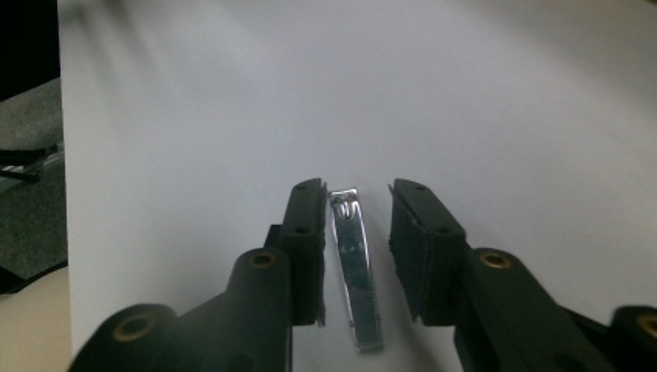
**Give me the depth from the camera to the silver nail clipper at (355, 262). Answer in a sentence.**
The z-distance from the camera to the silver nail clipper at (355, 262) is 0.100 m.

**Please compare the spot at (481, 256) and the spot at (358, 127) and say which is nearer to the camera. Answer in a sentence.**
Between the spot at (358, 127) and the spot at (481, 256), the nearer to the camera turns out to be the spot at (481, 256).

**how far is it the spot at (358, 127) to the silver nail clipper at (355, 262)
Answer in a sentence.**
The actual distance between the spot at (358, 127) and the silver nail clipper at (355, 262) is close to 0.073 m.

